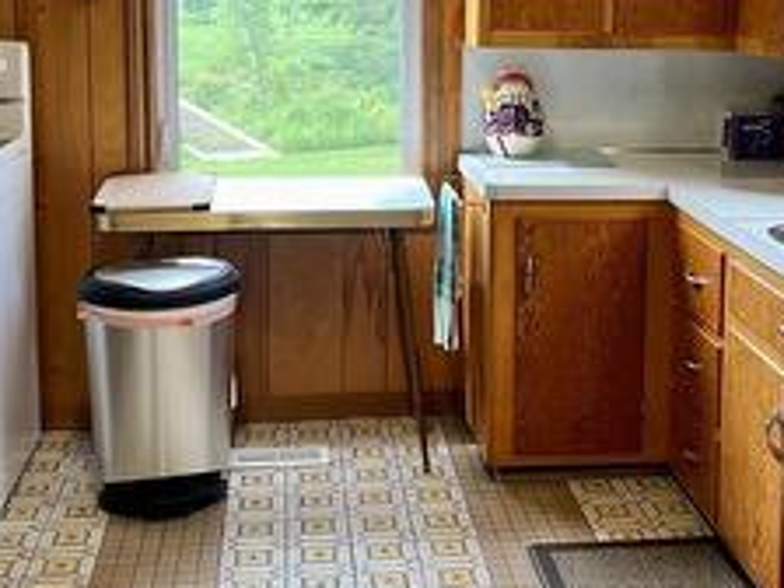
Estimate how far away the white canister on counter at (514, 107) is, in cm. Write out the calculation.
Endpoints: (514, 67), (514, 158)
Physical size ≈ 25.7 cm
Apparent size = 158 - 67 = 91 px
Focal length ≈ 1280 px
Depth = focal length * physical size / apparent size = 1280 * 25.7 / 91 = 361.5 cm
